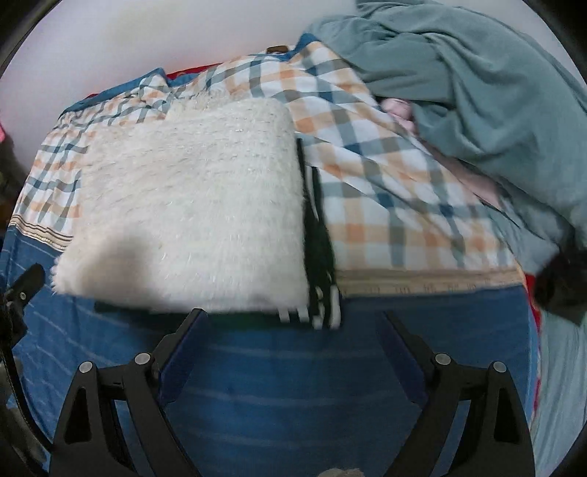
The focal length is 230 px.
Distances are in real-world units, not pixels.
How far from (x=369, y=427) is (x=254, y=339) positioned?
0.24 meters

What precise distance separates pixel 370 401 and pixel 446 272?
278 millimetres

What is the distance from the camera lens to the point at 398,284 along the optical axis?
35.9 centimetres

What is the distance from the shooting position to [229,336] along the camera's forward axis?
0.31 m

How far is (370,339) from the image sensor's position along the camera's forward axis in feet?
1.06

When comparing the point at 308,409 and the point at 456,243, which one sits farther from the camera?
the point at 456,243

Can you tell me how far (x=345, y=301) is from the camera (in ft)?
1.13

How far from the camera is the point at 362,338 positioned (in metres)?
0.32

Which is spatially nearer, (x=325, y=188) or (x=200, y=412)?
(x=200, y=412)

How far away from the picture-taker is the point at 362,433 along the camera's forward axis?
0.838 feet

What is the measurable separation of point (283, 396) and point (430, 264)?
344 millimetres

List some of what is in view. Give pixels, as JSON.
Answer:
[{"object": "white fabric", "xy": [191, 206]}, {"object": "teal blanket", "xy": [477, 92]}, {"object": "checked sheet", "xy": [385, 176]}]

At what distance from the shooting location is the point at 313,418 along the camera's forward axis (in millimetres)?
267

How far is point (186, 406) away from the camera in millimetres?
262

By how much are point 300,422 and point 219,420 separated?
12.3 cm

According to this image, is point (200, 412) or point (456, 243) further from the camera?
point (456, 243)

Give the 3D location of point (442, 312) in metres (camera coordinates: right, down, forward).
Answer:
(0.277, 0.119, 0.345)

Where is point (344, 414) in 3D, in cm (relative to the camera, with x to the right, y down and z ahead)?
(7.7, 25.0, 27.0)
